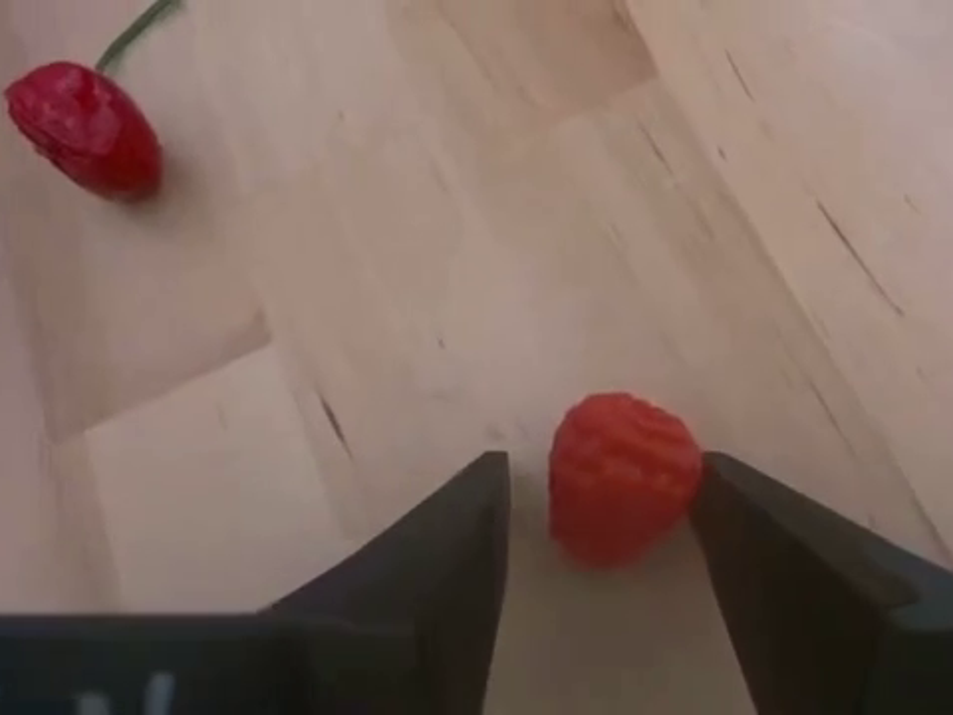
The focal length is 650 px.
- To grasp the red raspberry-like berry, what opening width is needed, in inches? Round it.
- 1 in
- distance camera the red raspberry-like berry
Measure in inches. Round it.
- 4 in
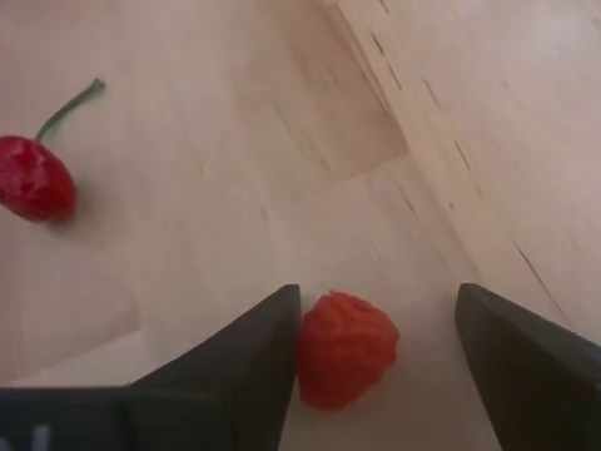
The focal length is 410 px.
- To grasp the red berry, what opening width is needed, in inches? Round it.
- 1 in
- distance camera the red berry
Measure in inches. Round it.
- 4 in
